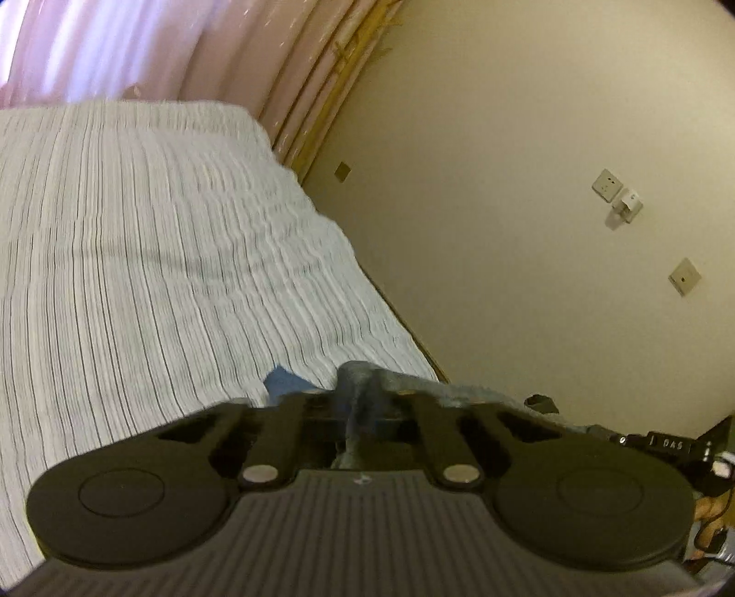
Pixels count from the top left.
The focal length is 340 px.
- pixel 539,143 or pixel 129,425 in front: Pixel 129,425
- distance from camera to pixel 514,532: 1.6 inches
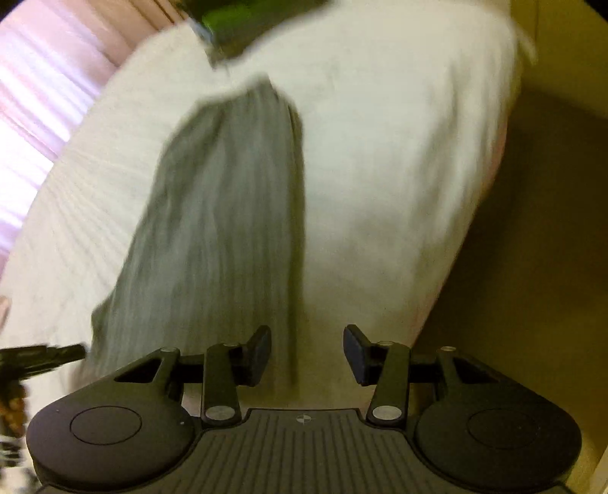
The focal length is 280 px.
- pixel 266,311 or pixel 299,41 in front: Pixel 266,311
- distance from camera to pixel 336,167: 9.5 inches
